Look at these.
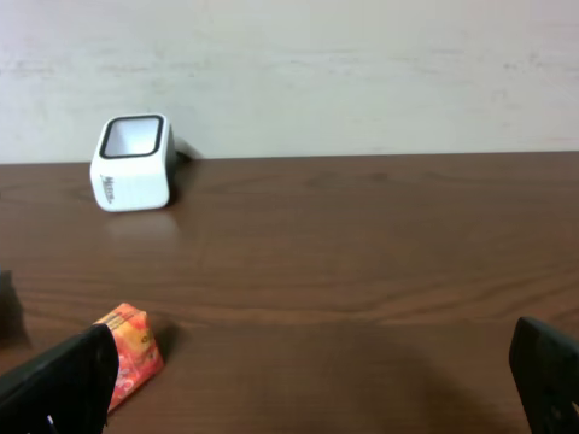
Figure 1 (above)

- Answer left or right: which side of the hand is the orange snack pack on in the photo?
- Left.
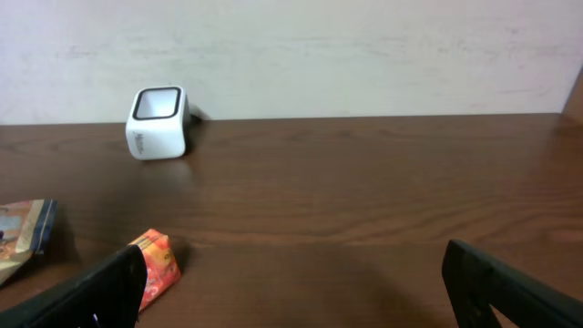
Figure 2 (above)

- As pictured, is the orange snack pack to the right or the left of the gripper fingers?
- Left.
